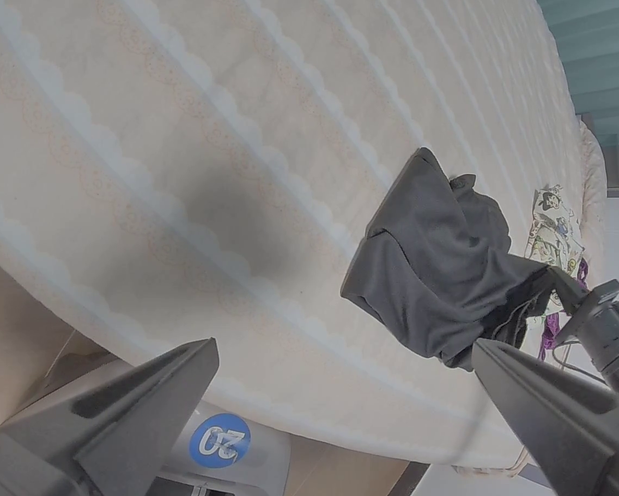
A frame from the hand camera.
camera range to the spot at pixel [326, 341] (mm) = 244
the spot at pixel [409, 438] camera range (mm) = 342
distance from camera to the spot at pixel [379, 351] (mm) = 281
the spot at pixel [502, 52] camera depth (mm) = 400
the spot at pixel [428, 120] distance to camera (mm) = 289
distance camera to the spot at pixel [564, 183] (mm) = 668
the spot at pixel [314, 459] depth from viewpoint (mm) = 879
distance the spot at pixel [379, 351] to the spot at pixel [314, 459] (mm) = 873
